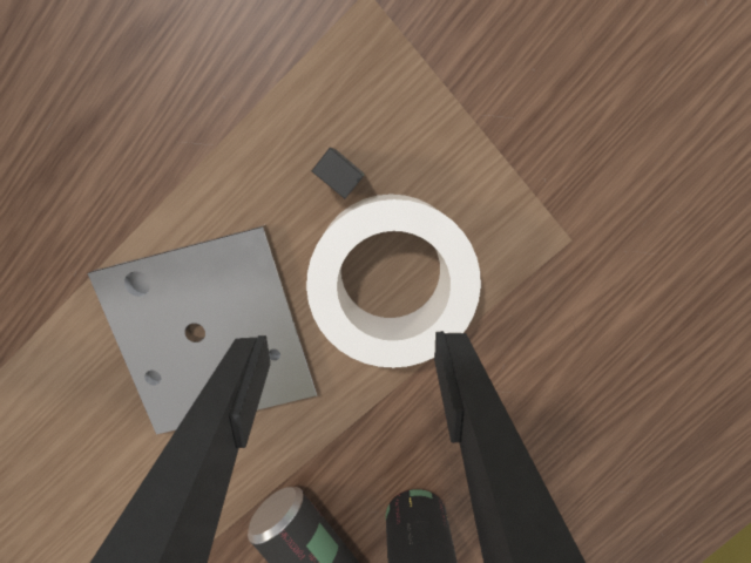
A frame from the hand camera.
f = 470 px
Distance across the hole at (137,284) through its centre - 1.9 centimeters
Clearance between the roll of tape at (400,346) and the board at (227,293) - 2.3 centimeters
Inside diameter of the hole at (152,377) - 1.3 centimeters
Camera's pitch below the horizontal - 75°
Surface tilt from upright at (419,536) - 0°
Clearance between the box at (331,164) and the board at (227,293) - 5.7 centimeters
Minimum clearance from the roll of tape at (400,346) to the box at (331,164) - 0.8 centimeters
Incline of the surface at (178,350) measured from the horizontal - 0°
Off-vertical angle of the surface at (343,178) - 90°
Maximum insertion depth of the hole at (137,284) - 0.9 centimeters
